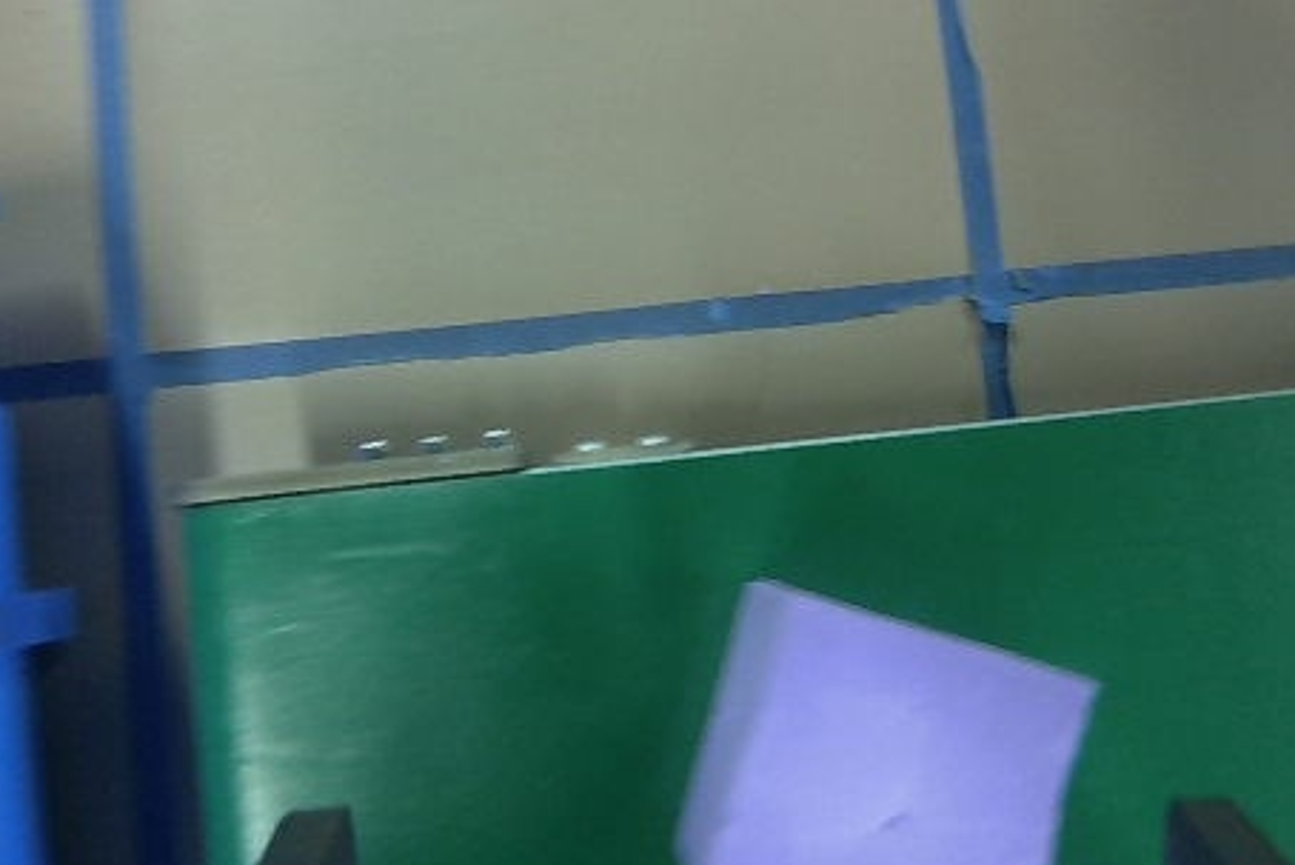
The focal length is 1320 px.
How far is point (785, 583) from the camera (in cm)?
29.4
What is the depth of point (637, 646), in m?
0.29
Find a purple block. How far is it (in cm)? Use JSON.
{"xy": [882, 766], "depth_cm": 28.9}
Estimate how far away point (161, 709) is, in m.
0.35
